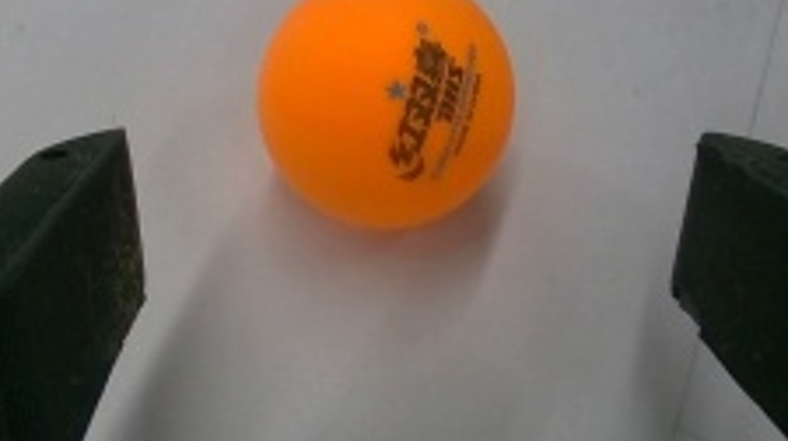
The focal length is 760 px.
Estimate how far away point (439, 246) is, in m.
0.13
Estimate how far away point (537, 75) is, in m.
0.15
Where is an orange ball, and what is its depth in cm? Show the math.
Location: (383, 96)
Edges: (260, 99), (513, 99)
Size in the image = 513 − 260 = 253 px
Physical size ≈ 3.6 cm
Depth = focal length × physical size / size in the image = 760 × 3.6 / 253 = 10.8 cm
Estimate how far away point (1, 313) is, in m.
0.07
